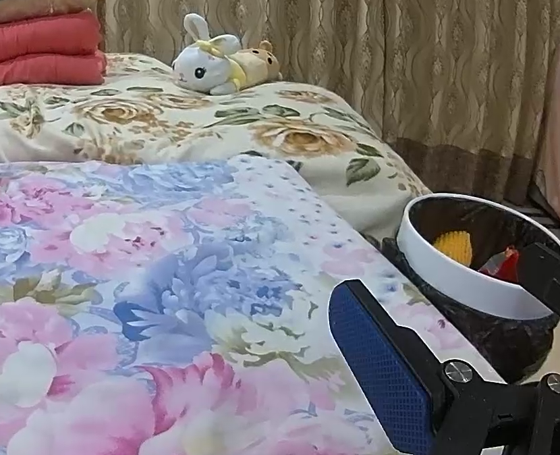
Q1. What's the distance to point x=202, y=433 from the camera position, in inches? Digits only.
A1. 8.0

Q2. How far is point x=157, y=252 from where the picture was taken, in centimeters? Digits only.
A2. 36.4

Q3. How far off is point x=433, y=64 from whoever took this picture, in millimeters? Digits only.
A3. 1680

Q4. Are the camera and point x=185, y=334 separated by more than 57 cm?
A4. no

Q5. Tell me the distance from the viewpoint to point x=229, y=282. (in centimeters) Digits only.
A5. 33.8

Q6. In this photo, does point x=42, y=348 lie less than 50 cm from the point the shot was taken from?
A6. yes

